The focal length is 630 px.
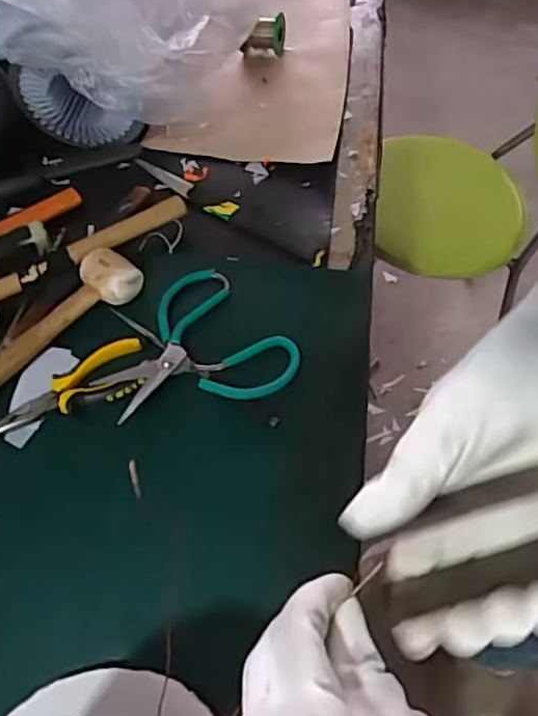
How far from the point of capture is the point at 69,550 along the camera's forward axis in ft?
1.767

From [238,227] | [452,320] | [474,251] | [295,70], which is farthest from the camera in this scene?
[452,320]

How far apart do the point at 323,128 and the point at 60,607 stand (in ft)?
1.971

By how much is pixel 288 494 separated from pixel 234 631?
0.108 m

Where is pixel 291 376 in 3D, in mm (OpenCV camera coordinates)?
(22, 13, 601)

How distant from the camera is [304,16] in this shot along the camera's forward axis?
3.149 feet

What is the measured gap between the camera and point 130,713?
1.570 feet

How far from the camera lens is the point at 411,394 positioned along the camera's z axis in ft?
4.803

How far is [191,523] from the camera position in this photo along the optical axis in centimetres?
55.1

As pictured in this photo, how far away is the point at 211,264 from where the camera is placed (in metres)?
0.678

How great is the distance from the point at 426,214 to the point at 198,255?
613 millimetres

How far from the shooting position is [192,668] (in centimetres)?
50.2

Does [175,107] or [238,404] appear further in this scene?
[175,107]

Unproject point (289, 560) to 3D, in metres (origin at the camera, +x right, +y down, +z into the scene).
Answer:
(0.018, 0.157, 0.543)

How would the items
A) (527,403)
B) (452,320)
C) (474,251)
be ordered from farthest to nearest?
(452,320)
(474,251)
(527,403)

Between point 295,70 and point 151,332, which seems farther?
point 295,70

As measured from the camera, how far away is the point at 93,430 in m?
0.580

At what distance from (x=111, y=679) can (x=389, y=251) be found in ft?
2.643

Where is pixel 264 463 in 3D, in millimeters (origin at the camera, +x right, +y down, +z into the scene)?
(-3, 86, 573)

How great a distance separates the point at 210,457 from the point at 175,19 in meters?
0.474

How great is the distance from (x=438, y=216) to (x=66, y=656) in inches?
36.51

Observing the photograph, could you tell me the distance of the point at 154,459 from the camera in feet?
1.859
